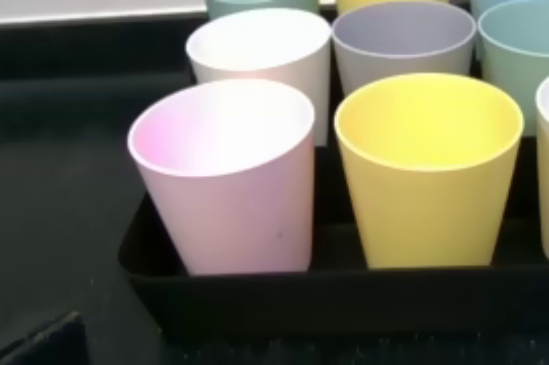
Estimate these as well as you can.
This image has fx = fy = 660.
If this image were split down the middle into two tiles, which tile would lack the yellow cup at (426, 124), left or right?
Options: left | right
left
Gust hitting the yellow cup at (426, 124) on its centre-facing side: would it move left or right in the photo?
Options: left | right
right
